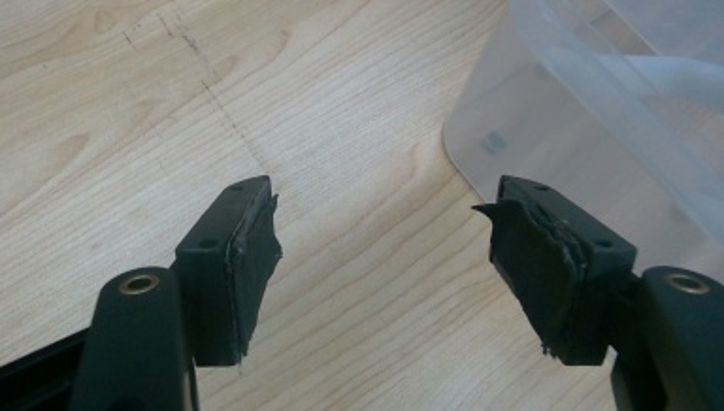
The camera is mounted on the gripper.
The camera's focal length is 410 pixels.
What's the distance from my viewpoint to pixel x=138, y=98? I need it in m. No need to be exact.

0.21 meters or so.

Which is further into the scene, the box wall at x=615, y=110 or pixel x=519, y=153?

Pixel x=519, y=153 is the farther one.

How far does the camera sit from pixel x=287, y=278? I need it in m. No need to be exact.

About 0.18 meters from the camera.

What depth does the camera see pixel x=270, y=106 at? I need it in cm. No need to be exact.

21 centimeters from the camera.

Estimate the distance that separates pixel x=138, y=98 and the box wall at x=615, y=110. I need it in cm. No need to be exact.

Looks like 21 centimeters.

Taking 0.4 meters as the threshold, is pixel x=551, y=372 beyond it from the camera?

no

